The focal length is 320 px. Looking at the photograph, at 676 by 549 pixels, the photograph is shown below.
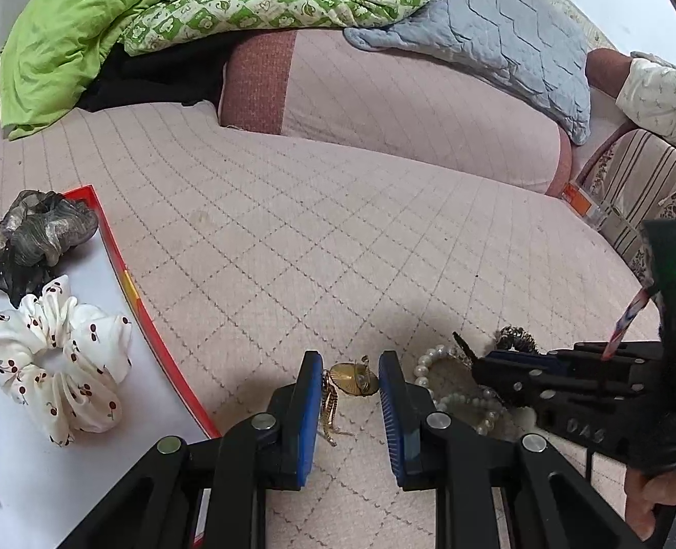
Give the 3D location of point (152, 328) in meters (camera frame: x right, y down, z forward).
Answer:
(-0.089, 0.025, 0.132)

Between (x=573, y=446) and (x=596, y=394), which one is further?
(x=573, y=446)

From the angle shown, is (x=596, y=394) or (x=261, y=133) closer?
(x=596, y=394)

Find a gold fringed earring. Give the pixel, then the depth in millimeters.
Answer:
(349, 383), 118 millimeters

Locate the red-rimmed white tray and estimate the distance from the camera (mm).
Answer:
[149,342], 145 mm

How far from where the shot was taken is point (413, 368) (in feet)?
0.649

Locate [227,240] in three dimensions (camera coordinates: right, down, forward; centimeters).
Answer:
(-8.7, -2.7, 23.8)

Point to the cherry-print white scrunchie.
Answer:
(57, 352)

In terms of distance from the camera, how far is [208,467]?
6.5cm

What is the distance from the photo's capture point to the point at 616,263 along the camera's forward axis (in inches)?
18.89

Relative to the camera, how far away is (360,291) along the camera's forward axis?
236 mm

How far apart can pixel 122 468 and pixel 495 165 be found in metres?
0.694

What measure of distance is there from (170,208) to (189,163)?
0.091 meters

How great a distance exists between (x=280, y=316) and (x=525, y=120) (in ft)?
2.129

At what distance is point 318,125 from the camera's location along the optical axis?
455 mm

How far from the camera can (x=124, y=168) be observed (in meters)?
0.269

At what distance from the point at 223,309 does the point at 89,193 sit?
16.0 centimetres

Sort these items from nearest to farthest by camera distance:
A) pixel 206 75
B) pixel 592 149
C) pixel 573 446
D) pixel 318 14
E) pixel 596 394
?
1. pixel 596 394
2. pixel 573 446
3. pixel 318 14
4. pixel 206 75
5. pixel 592 149

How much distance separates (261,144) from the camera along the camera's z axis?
38.7 cm

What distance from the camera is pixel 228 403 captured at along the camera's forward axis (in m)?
0.150
